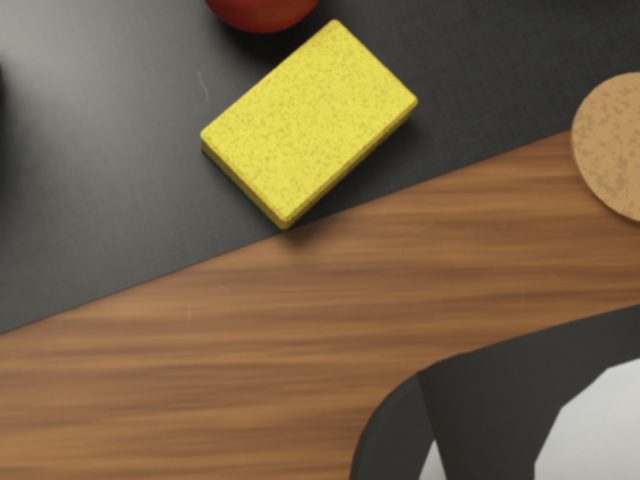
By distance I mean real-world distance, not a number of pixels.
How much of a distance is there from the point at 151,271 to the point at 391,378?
0.13 meters

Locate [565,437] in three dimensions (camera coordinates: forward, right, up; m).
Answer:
(0.285, 0.070, -0.056)

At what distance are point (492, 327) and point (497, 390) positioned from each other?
0.641 feet

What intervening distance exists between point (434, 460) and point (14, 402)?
0.642 ft

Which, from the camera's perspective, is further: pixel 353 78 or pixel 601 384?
pixel 353 78

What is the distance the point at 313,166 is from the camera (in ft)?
1.58

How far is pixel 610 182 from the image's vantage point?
52.1 centimetres

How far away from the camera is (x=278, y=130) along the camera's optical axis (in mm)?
485

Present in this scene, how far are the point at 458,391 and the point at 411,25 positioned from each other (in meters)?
0.27

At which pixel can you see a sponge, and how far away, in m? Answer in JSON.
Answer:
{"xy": [307, 125], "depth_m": 0.488}

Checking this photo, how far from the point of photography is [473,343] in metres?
0.50

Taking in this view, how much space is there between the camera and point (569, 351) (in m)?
0.30

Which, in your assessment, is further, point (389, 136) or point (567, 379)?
point (389, 136)

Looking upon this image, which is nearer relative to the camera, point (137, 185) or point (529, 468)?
point (529, 468)

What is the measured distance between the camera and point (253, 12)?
0.48m

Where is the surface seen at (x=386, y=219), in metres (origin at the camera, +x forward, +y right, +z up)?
(0.507, 0.034, 0.010)

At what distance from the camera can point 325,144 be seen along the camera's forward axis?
486 mm

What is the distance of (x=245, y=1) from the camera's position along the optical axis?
0.48 meters
